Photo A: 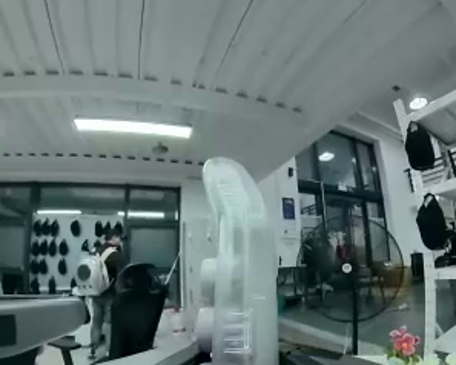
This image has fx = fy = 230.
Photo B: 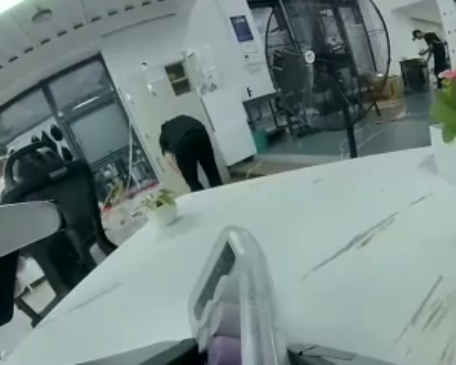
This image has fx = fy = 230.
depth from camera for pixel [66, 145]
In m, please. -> 3.09 meters from the camera.
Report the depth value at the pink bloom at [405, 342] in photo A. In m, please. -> The depth is 0.43 meters.
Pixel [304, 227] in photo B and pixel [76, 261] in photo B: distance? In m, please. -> Roughly 1.02 meters in a straight line.
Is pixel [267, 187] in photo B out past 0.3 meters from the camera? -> yep
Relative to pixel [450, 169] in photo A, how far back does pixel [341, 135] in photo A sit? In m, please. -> It's 5.21 meters farther away.
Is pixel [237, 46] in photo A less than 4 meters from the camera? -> yep
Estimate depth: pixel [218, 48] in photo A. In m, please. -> Somewhere near 1.93 meters.
